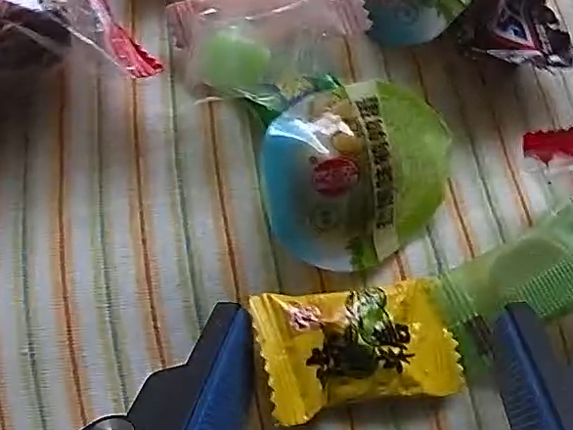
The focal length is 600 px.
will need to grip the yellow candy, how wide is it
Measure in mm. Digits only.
24
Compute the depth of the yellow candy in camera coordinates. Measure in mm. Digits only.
120
